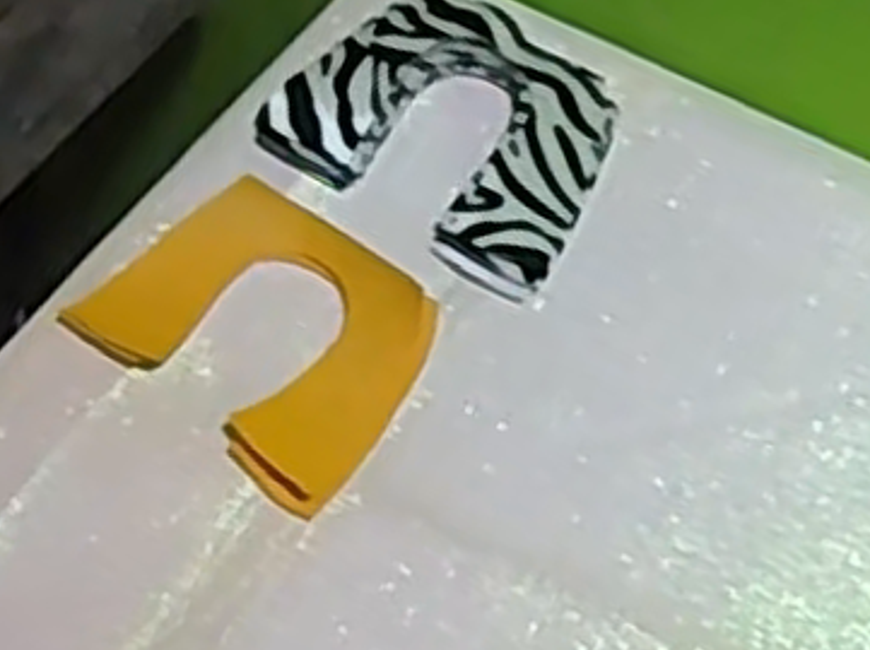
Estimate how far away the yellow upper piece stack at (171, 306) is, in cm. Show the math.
Opposite edges: (153, 241), (386, 435)
Physical size ≈ 13.9 cm
Apparent size = √((386 - 153)² + (435 - 241)²) = 303 px
Focal length ≈ 1560 px
Depth = focal length × physical size / apparent size = 1560 × 13.9 / 303 = 71.6 cm
